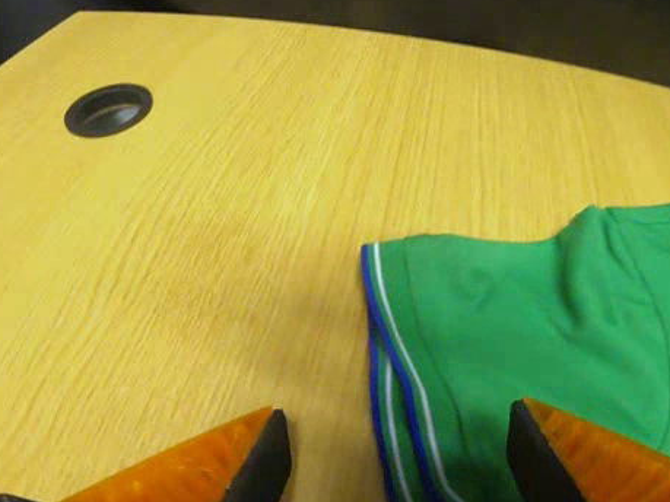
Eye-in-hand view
Find the real distance, not the image one, between the point at (542, 482) and the point at (251, 426). Report lengths in millimetres.
83 mm

Calculate the distance from the point at (555, 454) to the point at (593, 444). Report lengths in millimetres.
12 mm

Compute the depth of the point at (270, 439) in camera coordinates. Report lengths in millimetres.
127 mm

What's the difference between how far the point at (251, 426) is and how far the point at (555, 454) is from the camera? Report lengths in millimetres.
29 mm

What is the distance between the point at (199, 475) and the point at (219, 473), measured point to point? Report lengths in millimetres.
5 mm

What is the distance between the camera and the point at (593, 444)? Report lengths in millimetres.
104 mm

